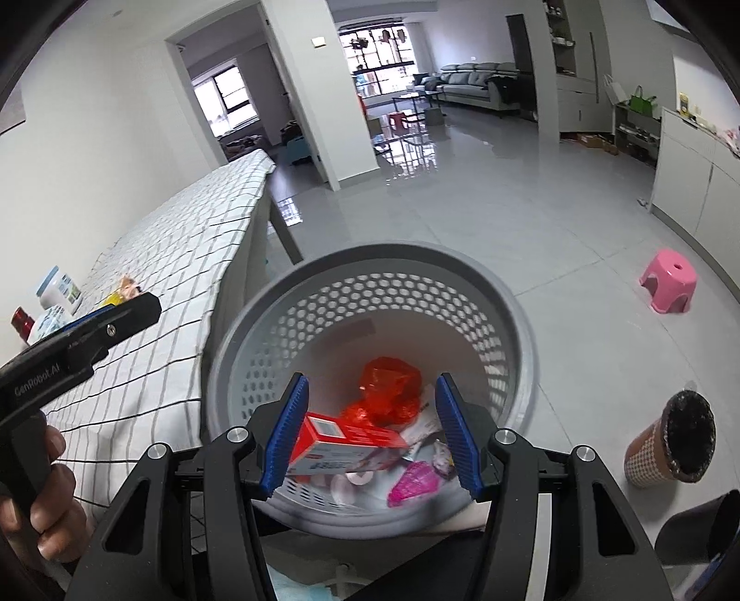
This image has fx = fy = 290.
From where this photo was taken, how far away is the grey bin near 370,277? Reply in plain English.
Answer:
The camera is 12.3 in from the grey bin near 370,277.
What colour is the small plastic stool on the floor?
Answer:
Pink
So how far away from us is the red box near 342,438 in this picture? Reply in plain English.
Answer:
Roughly 9.3 in.
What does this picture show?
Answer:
It shows a view from a gripper above a perforated basket with a few items inside, in the open living area of a home.
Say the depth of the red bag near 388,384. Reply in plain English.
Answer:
Looks like 13.9 in.
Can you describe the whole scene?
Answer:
A gripper with two jaws is held over a round grey basket containing several items, in a home with a shiny tiled floor. A table with a checked cloth stands on the left, and cabinets, a small stool and waste bins are on the right. A sofa and bright windows can be seen in the background.
